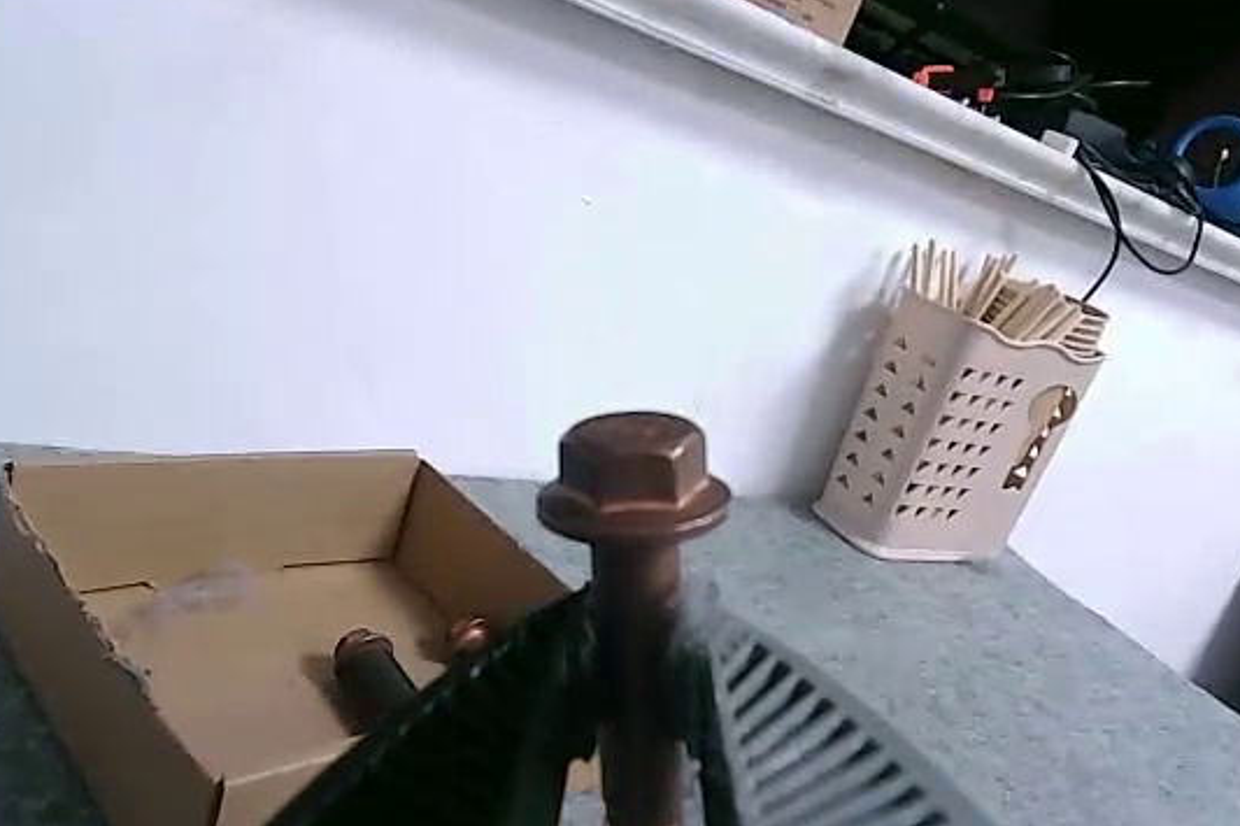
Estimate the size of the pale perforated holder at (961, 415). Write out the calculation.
Physical size ≈ 15.6 cm
Edges: (908, 558), (997, 333)
Size in the image = √((997 − 908)² + (558 − 333)²) = 242 px
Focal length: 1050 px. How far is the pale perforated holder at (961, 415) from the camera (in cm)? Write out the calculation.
Distance = focal length × physical size / size in the image = 1050 × 15.6 / 242 = 67.7 cm
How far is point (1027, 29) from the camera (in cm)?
103.9
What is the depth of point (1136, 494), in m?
0.941
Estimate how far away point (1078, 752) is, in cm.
50.8
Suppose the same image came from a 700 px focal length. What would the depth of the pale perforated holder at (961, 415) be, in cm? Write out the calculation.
Distance = focal length × physical size / size in the image = 700 × 15.6 / 242 = 45.1 cm
